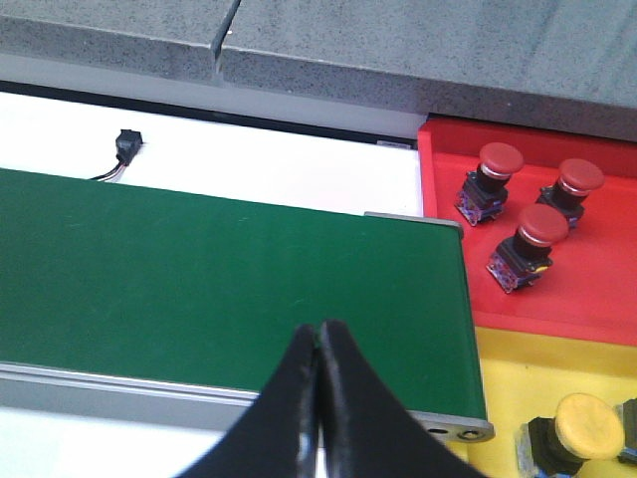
- Does reaching the red tray at pixel column 584, row 298 mean moving the hand left or right?
= right
- Is the red button at pixel column 578, row 173 right of the gripper or left of it?
= right
- What forward advance puts the fingertips level with the red tray at pixel column 584, row 298? In centimetres, please.
= 28
- If the hand keeps moving straight where it points, how far until the fingertips are level with the red button at pixel column 578, row 173? In centimetres, please.
= 32
